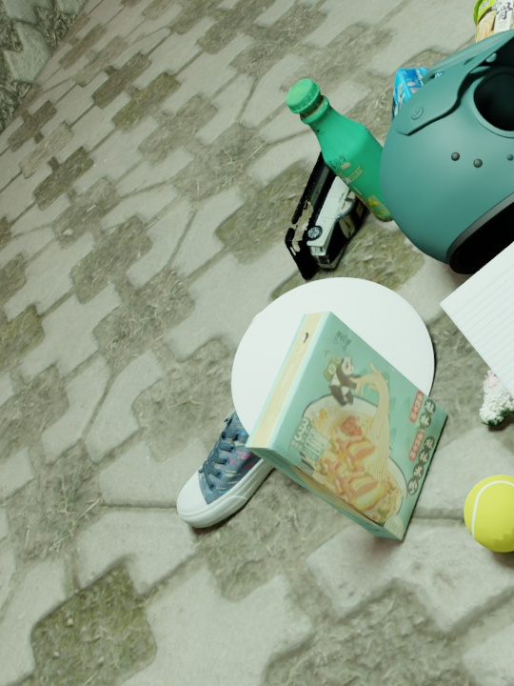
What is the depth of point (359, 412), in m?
0.805
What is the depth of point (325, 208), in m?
1.155
